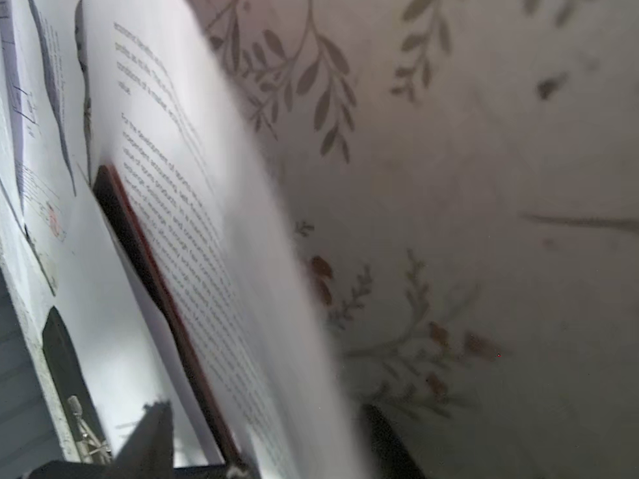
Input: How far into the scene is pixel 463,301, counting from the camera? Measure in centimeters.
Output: It's 7.7 cm away.
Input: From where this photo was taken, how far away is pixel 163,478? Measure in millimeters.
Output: Close to 90 mm.
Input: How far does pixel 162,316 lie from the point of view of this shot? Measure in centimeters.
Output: Its depth is about 17.4 cm.
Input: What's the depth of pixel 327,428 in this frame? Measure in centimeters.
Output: Pixel 327,428 sits about 11.8 cm away.
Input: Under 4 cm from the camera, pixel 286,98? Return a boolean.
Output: false
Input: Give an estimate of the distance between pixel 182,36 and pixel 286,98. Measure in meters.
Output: About 0.043 m apart.
